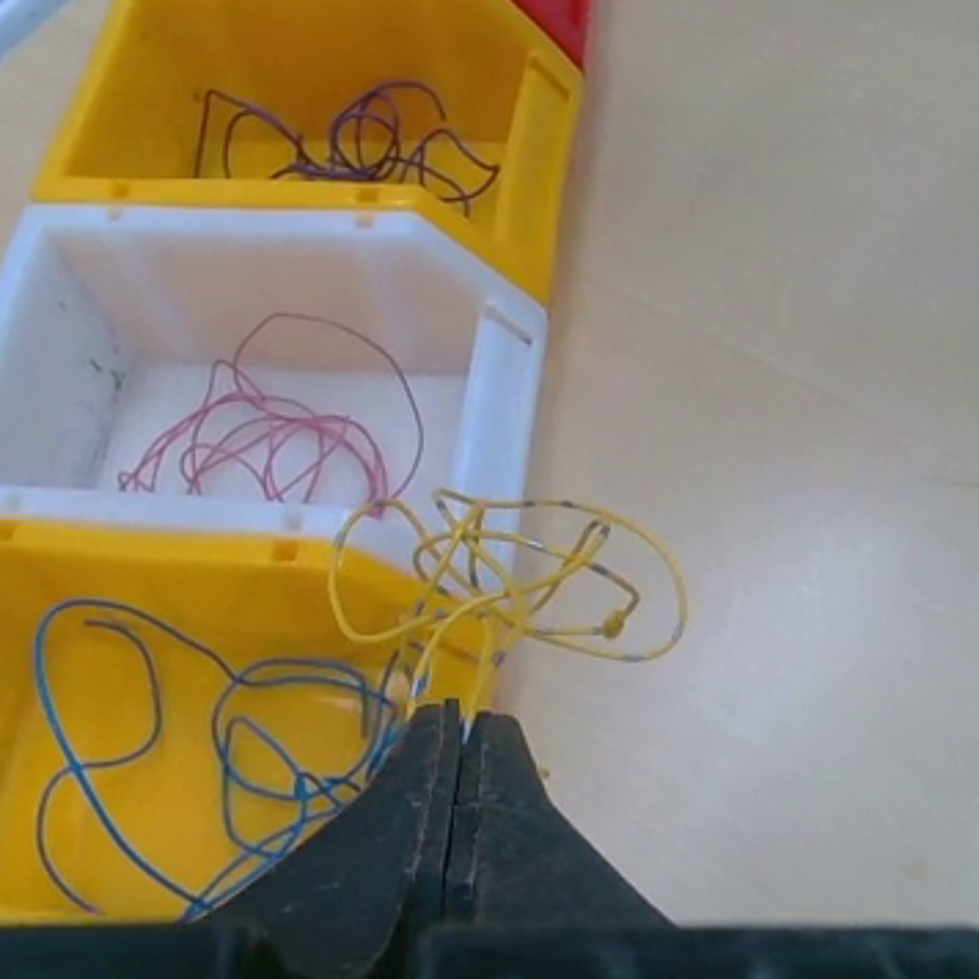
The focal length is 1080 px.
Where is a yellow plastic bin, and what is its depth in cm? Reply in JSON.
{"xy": [279, 39], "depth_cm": 42.4}
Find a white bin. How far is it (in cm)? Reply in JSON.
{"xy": [114, 306], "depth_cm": 39.7}
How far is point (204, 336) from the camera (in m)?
0.407
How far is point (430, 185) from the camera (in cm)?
44.6
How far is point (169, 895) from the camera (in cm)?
34.2
